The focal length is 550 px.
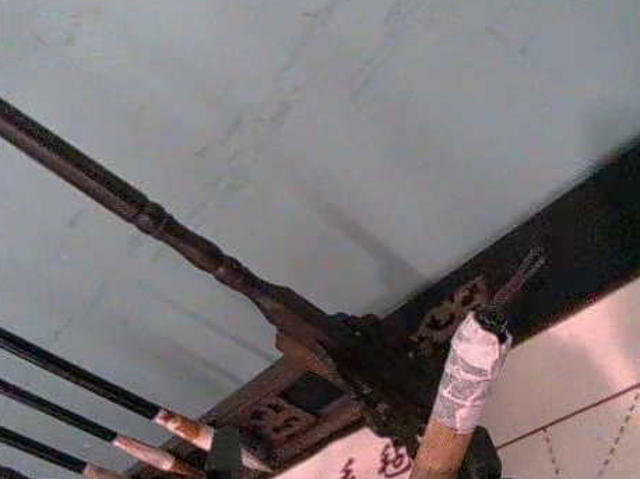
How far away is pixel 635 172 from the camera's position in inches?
12.52

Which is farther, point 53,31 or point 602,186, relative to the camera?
point 602,186

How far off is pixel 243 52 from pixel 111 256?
0.186 meters

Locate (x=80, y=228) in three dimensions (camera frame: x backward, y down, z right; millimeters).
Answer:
(-387, -8, -168)

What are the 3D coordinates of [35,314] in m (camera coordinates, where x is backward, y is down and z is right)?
(-0.445, 0.062, -0.232)

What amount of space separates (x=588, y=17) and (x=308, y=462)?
1.076ft

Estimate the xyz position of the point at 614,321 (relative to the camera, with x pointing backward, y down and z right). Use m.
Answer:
(-0.266, 0.041, 0.145)

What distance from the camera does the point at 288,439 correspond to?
0.320 m

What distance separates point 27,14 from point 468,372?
0.950 feet

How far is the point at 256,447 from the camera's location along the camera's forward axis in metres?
0.319

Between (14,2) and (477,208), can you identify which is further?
(477,208)

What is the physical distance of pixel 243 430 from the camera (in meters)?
0.315

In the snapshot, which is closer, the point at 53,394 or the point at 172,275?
the point at 172,275

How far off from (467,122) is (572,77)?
0.061m

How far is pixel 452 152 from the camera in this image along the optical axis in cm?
34.2

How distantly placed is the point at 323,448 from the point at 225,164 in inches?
8.16

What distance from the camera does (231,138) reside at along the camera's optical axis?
0.340 m

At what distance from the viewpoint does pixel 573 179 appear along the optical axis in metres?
0.350

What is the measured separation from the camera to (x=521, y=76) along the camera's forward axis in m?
0.311

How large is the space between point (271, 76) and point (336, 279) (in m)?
0.161

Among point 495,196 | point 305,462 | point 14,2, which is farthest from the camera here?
point 305,462

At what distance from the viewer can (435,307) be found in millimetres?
384

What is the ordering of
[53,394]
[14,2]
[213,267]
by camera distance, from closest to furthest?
[213,267] < [14,2] < [53,394]
